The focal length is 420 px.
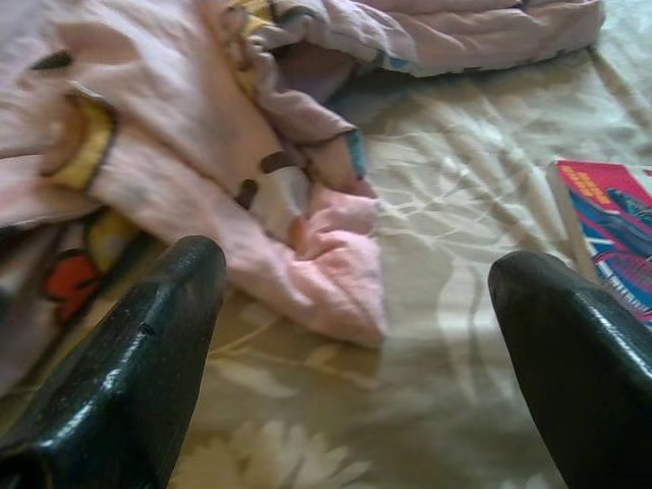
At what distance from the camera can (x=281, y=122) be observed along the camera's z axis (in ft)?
0.799

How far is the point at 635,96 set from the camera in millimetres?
358

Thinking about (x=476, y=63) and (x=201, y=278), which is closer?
(x=201, y=278)

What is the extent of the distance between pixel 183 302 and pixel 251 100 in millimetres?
190

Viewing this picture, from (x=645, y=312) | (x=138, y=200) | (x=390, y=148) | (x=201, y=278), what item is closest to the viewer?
(x=201, y=278)

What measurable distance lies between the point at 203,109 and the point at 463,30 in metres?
0.230

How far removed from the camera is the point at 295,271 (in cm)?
22.3

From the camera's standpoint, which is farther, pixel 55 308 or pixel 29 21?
pixel 29 21

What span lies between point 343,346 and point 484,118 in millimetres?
226

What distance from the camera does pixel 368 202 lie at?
260 mm

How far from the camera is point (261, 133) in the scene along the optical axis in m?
0.243

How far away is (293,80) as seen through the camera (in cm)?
27.1

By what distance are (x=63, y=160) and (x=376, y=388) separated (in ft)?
0.646

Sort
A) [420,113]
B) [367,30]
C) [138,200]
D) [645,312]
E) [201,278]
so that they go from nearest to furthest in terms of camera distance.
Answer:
1. [201,278]
2. [138,200]
3. [645,312]
4. [367,30]
5. [420,113]

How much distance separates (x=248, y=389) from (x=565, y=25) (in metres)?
0.397

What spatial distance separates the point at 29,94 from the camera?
0.873 feet

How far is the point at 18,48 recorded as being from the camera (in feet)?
1.057

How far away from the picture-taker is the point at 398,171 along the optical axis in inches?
11.55

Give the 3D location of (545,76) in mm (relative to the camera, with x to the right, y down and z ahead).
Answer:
(200, -153, 370)

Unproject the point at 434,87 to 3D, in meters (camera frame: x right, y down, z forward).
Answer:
(0.092, -0.134, 0.348)

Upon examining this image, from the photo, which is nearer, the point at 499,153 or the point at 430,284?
the point at 430,284

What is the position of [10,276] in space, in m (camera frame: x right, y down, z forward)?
(-0.153, 0.016, 0.199)

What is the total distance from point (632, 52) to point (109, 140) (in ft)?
1.548
